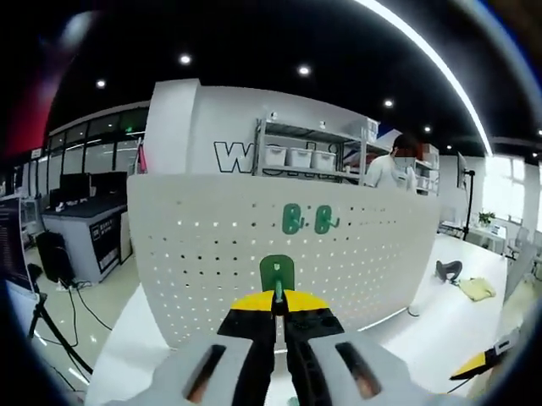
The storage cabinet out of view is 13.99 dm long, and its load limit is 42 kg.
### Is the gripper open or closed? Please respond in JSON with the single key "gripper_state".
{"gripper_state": "closed"}

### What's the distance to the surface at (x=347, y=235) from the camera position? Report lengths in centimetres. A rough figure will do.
28 cm

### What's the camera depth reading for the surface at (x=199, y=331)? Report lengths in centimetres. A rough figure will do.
26 cm

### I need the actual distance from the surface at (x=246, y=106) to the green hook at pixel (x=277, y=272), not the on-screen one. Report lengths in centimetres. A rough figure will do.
286 cm

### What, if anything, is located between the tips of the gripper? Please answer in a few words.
A small green piece.

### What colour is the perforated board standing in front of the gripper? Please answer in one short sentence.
The perforated board is white.

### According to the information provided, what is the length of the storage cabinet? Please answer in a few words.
13.99 dm

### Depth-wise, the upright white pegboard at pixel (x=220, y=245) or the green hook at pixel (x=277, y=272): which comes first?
the green hook

